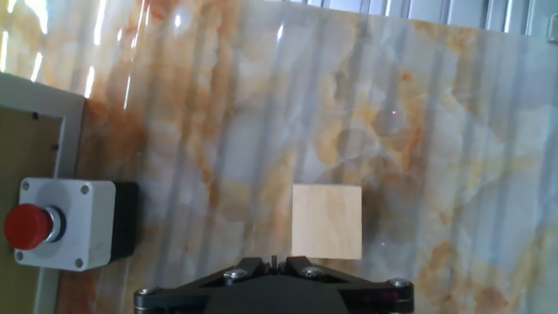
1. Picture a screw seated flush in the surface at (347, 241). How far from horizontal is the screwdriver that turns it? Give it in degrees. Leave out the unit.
89
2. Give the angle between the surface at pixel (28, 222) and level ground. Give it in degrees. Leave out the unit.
5
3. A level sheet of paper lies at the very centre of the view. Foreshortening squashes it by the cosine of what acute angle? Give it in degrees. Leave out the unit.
2
